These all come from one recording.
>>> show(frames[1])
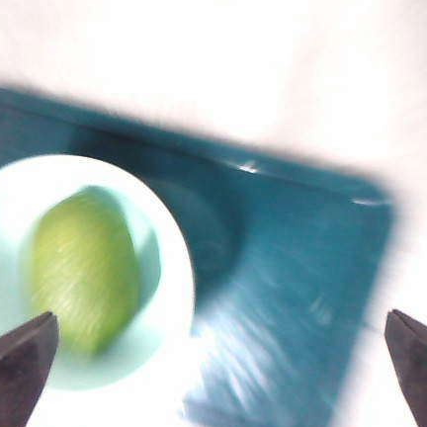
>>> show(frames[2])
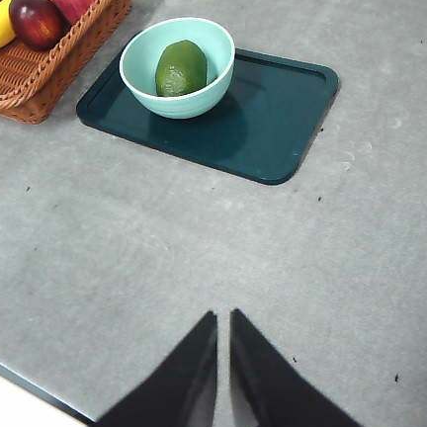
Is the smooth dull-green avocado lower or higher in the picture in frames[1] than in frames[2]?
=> lower
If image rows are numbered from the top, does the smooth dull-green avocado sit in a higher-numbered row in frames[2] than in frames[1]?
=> no
